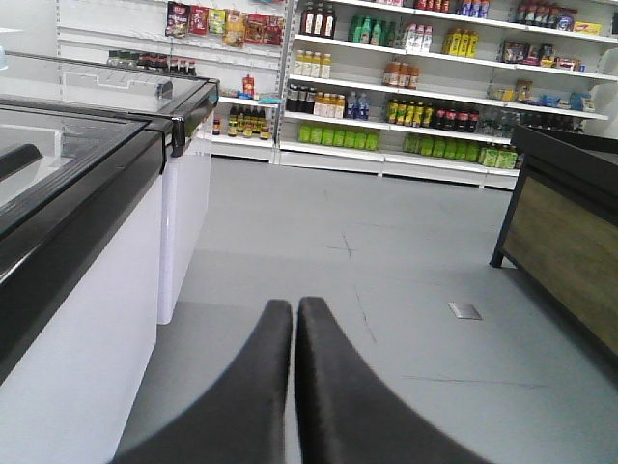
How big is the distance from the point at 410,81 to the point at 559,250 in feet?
7.493

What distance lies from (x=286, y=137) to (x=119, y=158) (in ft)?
11.539

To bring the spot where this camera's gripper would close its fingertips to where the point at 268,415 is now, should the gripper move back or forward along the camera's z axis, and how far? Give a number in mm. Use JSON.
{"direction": "back", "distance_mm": 51}

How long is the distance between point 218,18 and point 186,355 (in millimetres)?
3034

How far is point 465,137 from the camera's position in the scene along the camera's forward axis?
400.3 cm

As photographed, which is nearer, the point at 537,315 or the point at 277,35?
the point at 537,315

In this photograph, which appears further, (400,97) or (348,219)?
(400,97)

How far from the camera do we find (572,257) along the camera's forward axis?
1.977 metres

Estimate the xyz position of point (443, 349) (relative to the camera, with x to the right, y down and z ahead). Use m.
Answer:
(0.549, 0.516, 1.798)

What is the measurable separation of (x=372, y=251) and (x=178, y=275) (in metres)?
1.489

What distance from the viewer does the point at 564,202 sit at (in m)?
2.053

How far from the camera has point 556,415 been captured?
1.543 meters

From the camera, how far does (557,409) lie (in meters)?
1.570

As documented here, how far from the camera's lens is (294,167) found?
391.9 cm

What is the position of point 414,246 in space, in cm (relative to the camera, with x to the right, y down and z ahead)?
(66.4, 19.6, 269.8)

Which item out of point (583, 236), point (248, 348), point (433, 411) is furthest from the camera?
point (583, 236)

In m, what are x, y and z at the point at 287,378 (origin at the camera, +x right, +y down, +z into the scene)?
(-0.002, 0.030, 0.086)

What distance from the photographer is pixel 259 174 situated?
11.821 feet

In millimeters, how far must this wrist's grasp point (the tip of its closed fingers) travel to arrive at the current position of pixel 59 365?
497

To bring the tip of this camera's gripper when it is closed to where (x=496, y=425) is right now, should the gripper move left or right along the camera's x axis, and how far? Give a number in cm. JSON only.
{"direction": "right", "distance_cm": 60.6}

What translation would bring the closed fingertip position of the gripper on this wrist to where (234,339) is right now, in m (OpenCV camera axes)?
(-0.219, 0.418, 1.553)

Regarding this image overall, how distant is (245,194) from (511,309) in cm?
170.9

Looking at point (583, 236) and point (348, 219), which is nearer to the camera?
point (583, 236)

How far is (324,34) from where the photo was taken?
370.2cm

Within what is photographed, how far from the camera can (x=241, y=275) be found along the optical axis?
2105 mm

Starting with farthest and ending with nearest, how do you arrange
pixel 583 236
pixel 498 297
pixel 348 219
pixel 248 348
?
pixel 348 219, pixel 498 297, pixel 583 236, pixel 248 348

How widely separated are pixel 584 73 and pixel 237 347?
148.95 inches
